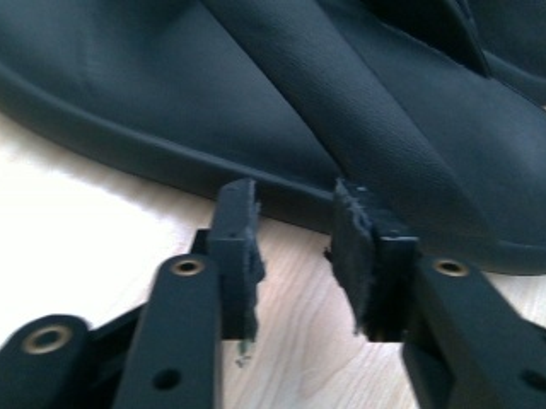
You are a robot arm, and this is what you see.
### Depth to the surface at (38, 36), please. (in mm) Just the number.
117

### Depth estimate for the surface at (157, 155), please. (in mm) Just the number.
120

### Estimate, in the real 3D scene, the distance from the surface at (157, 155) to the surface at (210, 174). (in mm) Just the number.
18

